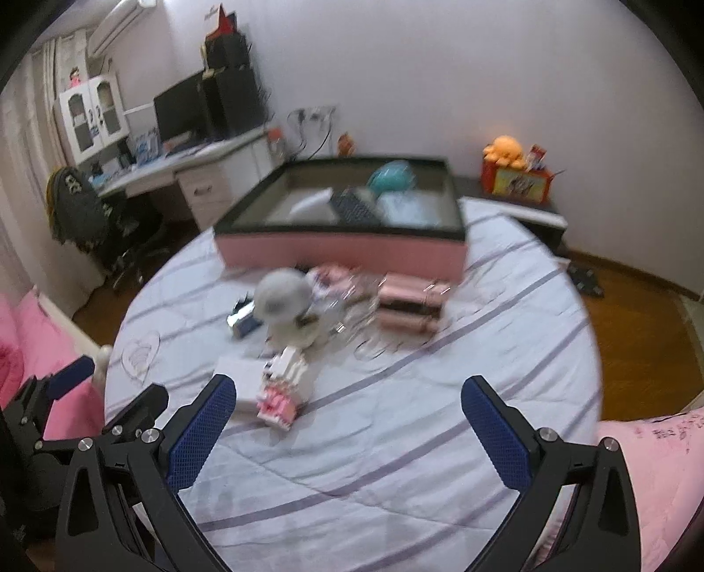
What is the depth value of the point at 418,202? 31.1 cm
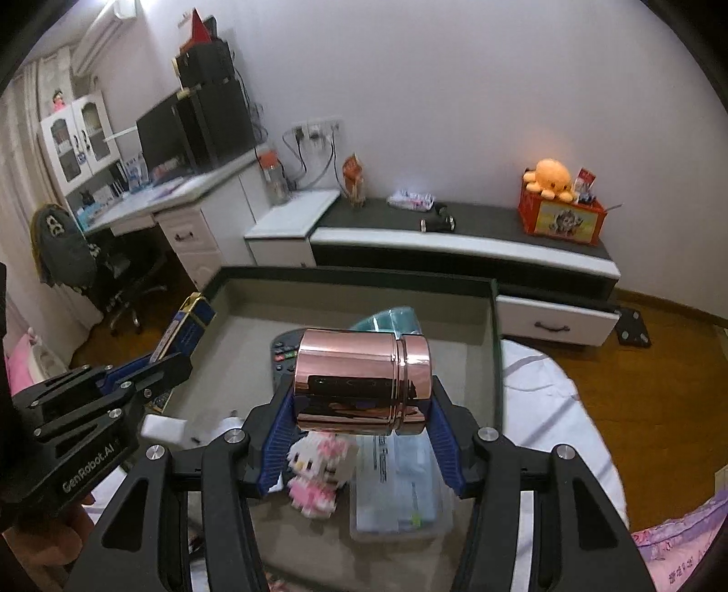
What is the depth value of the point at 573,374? 85.3 cm
